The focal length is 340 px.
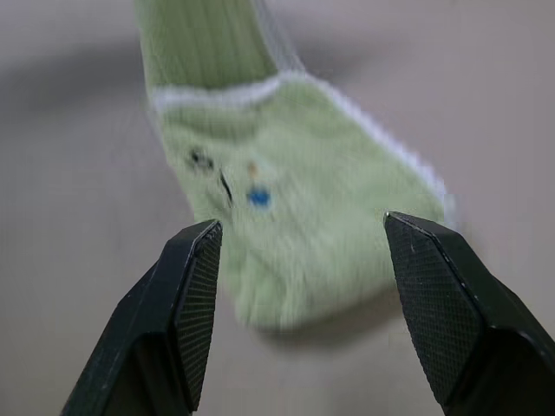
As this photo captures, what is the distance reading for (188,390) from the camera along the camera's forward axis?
0.220 ft

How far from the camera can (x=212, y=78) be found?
0.247 metres

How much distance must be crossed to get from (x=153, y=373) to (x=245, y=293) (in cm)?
9.2

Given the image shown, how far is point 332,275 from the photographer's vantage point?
0.476ft

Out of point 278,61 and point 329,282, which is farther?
point 278,61

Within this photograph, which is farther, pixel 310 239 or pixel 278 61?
pixel 278 61

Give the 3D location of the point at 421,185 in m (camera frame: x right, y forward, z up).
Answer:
(0.076, 0.176, 0.012)

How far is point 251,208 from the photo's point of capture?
0.576 feet

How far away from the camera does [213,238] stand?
0.090 m

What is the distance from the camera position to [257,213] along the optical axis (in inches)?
6.82

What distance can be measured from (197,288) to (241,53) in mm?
219

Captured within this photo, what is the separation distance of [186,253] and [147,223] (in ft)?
0.422

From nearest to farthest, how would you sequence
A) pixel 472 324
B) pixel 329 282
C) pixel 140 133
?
pixel 472 324
pixel 329 282
pixel 140 133

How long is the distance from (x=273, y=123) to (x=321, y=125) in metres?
0.031

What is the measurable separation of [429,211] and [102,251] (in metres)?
0.170

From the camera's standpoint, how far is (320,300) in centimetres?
14.4

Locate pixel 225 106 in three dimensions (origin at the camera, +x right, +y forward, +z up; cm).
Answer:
(-3.2, 23.0, 6.8)

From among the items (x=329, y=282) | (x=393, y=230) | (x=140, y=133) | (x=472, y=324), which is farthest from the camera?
(x=140, y=133)

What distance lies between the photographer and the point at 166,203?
199mm

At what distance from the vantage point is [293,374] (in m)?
0.132

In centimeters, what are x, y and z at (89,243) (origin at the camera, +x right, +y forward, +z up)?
(-10.0, 18.5, -2.0)

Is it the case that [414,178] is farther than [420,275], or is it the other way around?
[414,178]
